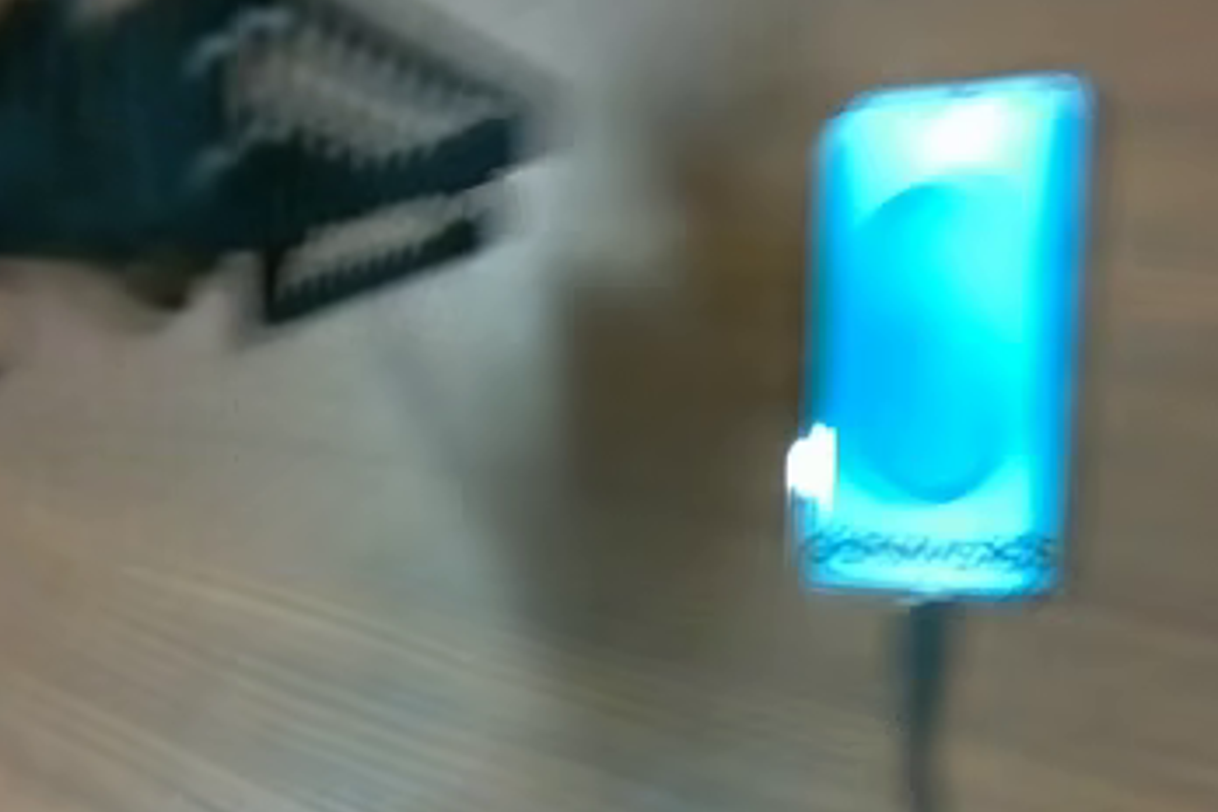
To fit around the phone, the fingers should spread 78 millimetres.
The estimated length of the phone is 152 millimetres.
